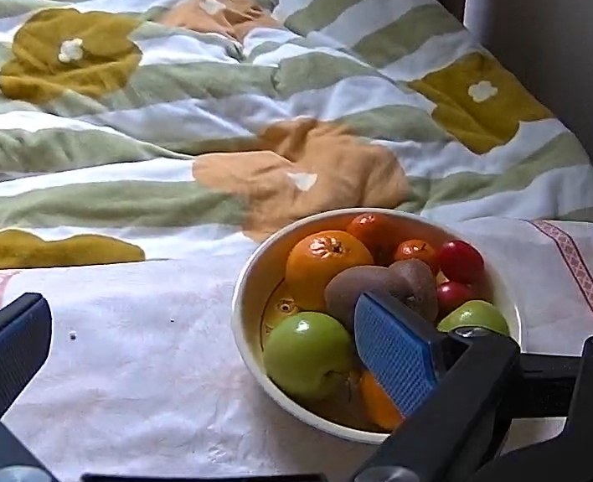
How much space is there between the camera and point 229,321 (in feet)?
1.416

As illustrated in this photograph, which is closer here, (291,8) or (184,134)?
(184,134)

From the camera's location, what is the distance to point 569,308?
45.6cm

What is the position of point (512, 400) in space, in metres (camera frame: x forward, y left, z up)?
(0.099, -0.037, -0.027)

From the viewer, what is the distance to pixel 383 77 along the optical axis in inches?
37.75

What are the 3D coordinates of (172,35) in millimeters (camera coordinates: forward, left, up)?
(962, 199, 332)

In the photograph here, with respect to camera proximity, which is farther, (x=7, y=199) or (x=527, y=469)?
(x=7, y=199)

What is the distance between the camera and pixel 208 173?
0.797 metres

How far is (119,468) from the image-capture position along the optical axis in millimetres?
344

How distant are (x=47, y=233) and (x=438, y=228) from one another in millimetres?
486

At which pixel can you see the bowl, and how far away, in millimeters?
(249, 309), 412 millimeters

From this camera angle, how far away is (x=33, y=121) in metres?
0.855

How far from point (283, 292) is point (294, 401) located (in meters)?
0.101

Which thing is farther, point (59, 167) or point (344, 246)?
point (59, 167)

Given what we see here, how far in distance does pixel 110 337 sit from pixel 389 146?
55.3cm

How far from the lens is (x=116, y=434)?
360mm

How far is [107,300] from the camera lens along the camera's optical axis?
0.435 meters

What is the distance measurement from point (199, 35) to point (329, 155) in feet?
1.085
